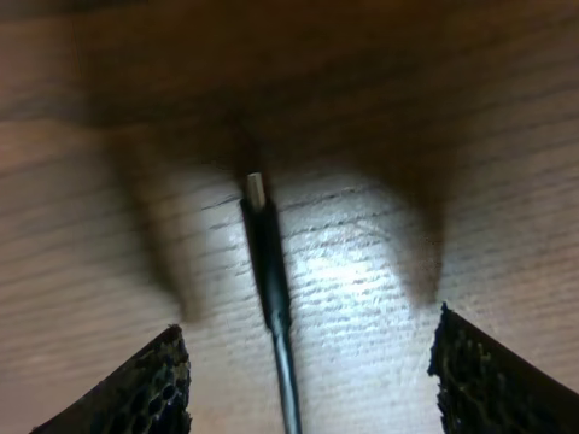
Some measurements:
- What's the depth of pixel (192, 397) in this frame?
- 11.8 centimetres.
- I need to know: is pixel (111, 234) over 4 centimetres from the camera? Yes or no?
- Yes.
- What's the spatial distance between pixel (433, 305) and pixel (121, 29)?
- 9.2 centimetres.
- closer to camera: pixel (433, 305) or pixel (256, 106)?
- Pixel (256, 106).
